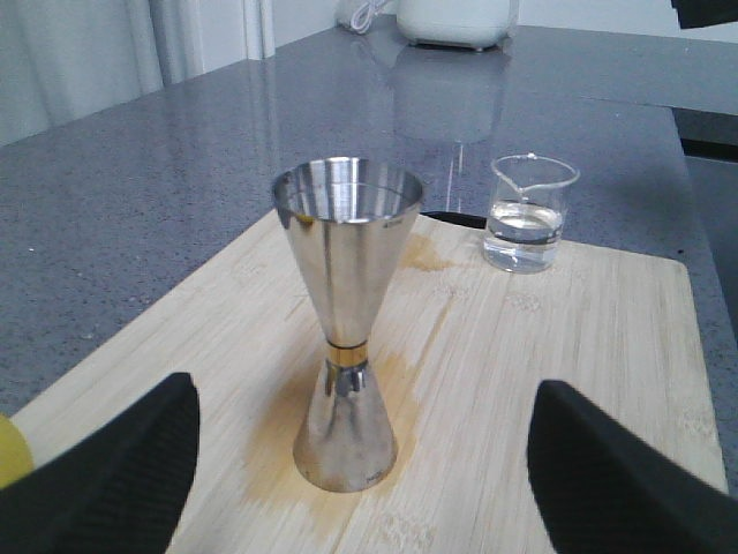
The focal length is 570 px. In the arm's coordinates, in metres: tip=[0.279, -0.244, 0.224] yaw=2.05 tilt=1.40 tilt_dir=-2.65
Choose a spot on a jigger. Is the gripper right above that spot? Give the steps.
Jigger: pixel (347, 335)
Where the gripper would land: below the image
Error right in the image ≈ -0.007 m
Error up in the image ≈ 0.065 m
Image right, in the arm's axes = (cos(yaw), sin(yaw)) = (cos(2.05), sin(2.05)) = (-0.461, 0.887)
Image up, in the arm's axes = (-sin(yaw), cos(yaw)) = (-0.887, -0.461)
Move = error right · image right + error up · image up = -0.007 · (-0.461, 0.887) + 0.065 · (-0.887, -0.461) = (-0.054, -0.036) m
Target = tip + move = (0.279, -0.244) + (-0.054, -0.036) = (0.225, -0.280) m
Distance to move = √((-0.054)² + (-0.036)²) = 0.065 m
Lined up (within 0.02 m)? 0.065 ≥ 0.02, so no
